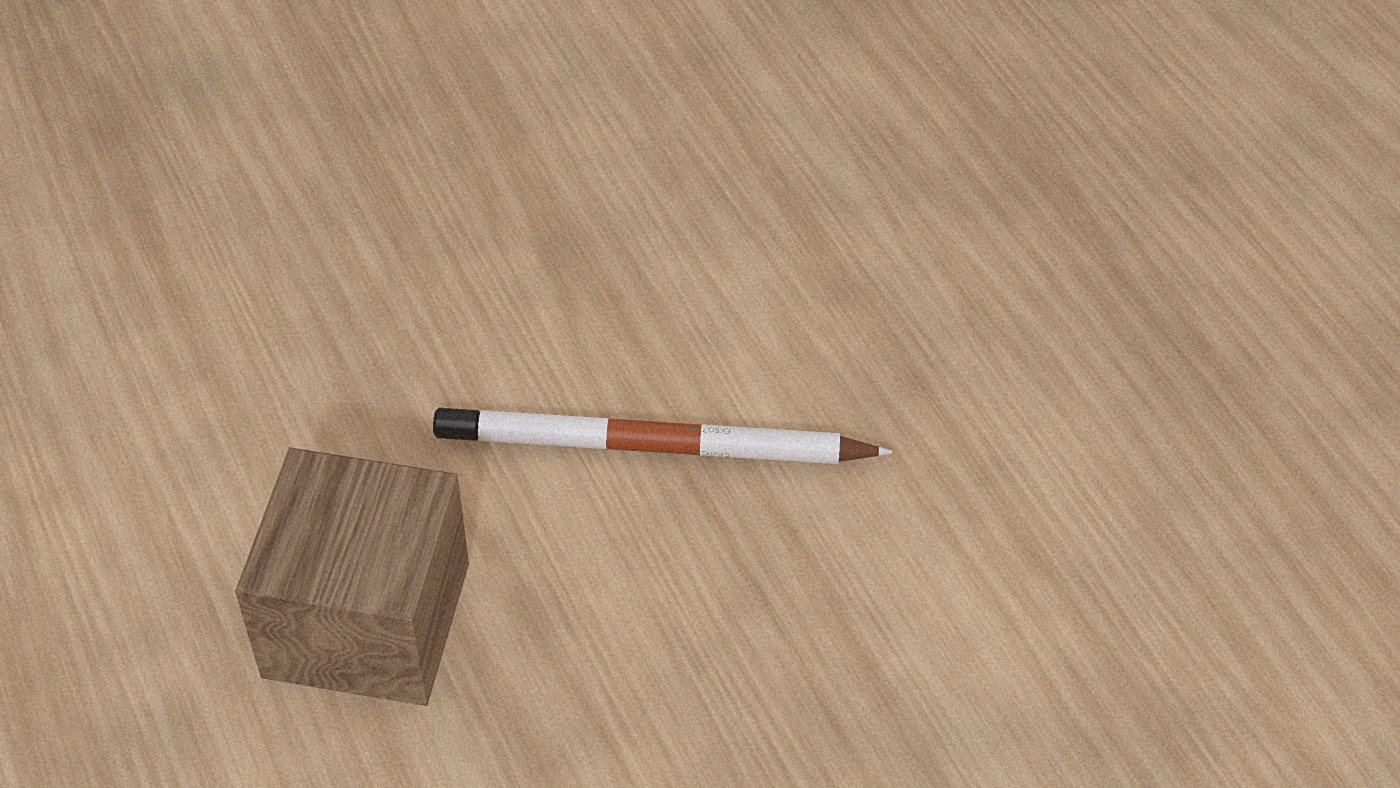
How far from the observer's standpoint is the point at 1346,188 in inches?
28.91

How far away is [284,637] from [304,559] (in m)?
0.026

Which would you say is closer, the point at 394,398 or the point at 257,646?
the point at 257,646

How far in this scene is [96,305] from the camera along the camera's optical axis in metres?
0.692

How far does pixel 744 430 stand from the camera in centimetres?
65.3

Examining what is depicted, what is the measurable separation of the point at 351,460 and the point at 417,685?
67 mm

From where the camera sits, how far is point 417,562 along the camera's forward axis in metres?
0.573

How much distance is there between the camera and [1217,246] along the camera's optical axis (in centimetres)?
71.6

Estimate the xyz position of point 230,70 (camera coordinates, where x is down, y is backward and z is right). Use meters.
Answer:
(-0.118, -0.761, -0.172)

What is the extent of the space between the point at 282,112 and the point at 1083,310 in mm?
293

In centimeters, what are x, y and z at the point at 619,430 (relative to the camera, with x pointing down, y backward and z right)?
(1.1, -65.2, -2.5)

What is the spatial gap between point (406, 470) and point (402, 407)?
7.9 cm

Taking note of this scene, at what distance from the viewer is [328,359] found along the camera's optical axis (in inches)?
26.75

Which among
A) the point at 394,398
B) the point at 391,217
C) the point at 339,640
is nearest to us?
the point at 339,640

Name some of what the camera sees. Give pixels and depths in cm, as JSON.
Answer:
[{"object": "pen", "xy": [650, 436], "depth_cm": 65.2}]

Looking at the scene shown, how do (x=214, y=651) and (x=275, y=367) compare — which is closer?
(x=214, y=651)

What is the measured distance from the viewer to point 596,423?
25.71 inches

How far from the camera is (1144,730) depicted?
23.66 inches
